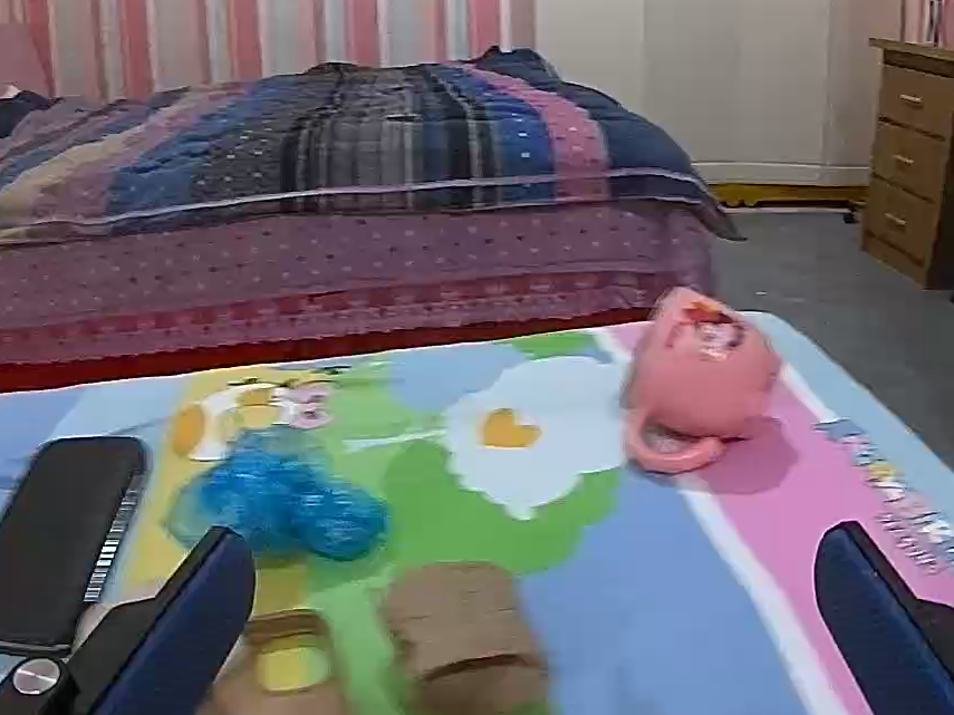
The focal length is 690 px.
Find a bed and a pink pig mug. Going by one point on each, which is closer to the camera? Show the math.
Bed: at (252, 212), depth ≈ 101.1 cm
Pink pig mug: at (699, 379), depth ≈ 35.5 cm
Comparison: 35.5 < 101.1
Answer: pink pig mug
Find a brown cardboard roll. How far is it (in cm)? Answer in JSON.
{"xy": [464, 636], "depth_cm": 22.4}
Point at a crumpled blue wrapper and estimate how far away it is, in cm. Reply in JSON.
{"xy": [286, 502], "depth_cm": 28.8}
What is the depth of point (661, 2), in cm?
225.9
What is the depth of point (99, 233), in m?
0.971
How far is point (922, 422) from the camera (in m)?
1.259
